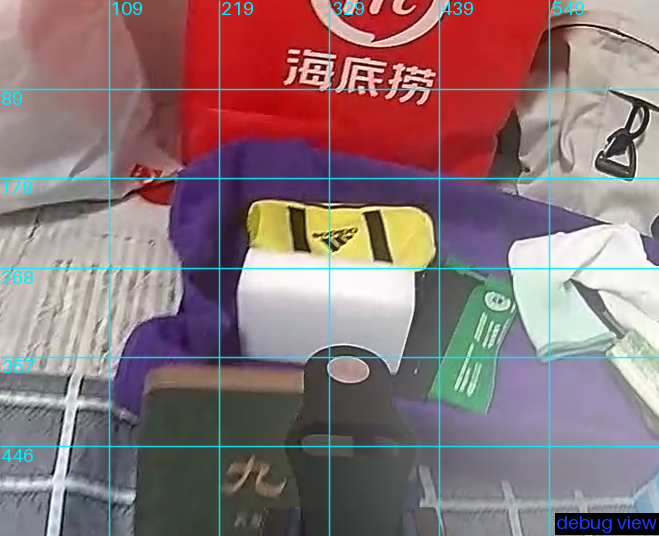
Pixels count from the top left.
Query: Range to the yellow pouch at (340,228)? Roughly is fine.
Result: 36 cm
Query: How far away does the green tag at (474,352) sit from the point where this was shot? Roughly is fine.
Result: 33 cm
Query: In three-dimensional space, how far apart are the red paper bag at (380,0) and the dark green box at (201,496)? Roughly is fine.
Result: 30 cm
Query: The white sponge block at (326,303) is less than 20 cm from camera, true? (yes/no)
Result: no
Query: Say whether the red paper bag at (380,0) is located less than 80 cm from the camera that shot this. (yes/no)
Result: yes
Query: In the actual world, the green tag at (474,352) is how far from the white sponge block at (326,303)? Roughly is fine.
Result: 10 cm
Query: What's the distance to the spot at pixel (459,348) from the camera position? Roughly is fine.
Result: 33 cm
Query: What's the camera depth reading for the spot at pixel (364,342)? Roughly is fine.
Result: 29 cm
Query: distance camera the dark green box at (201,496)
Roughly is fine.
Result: 18 cm
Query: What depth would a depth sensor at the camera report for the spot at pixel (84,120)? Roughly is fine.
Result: 33 cm
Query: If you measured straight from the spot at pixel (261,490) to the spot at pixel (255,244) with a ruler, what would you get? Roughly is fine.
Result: 16 cm
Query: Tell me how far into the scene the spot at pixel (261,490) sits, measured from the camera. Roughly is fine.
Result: 19 cm
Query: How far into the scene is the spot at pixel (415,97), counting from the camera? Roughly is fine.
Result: 40 cm
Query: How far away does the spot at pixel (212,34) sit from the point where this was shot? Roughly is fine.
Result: 36 cm
